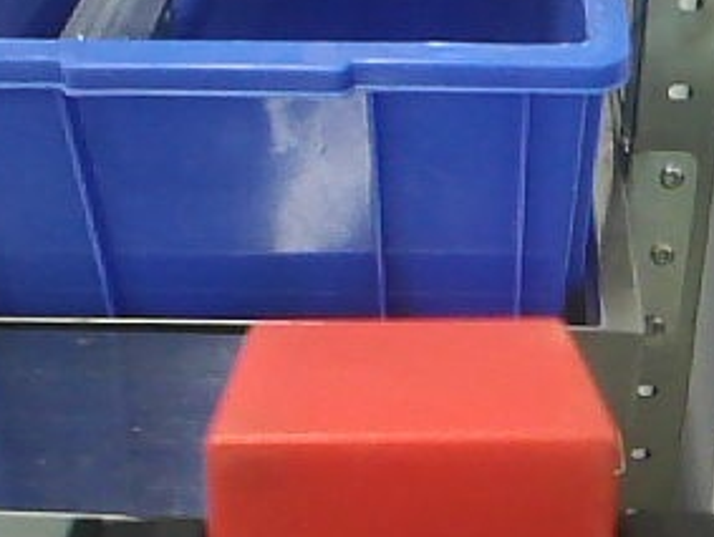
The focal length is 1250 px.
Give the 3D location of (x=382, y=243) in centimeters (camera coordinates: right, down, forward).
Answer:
(1.2, -1.2, 58.6)

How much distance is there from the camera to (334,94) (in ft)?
1.726

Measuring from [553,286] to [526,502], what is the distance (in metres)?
0.502

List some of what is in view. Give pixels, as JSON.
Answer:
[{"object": "blue bin", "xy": [261, 31]}]

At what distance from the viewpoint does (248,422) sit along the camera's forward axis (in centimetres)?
10.8

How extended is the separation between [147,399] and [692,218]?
13.02 inches

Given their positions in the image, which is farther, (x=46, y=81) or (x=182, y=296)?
(x=182, y=296)

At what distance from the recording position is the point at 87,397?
551 millimetres

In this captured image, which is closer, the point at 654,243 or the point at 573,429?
the point at 573,429

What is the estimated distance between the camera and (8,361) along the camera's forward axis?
0.576 m

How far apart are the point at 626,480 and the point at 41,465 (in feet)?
1.367

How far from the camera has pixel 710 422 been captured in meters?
0.909

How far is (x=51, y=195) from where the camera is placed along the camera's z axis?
22.82 inches

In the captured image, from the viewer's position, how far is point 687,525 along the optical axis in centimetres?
11.7

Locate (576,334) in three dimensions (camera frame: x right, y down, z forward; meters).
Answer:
(0.104, 0.031, 0.582)

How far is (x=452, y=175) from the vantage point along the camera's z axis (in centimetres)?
55.9

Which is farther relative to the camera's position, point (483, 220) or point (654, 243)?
point (654, 243)

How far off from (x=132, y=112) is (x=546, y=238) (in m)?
0.197
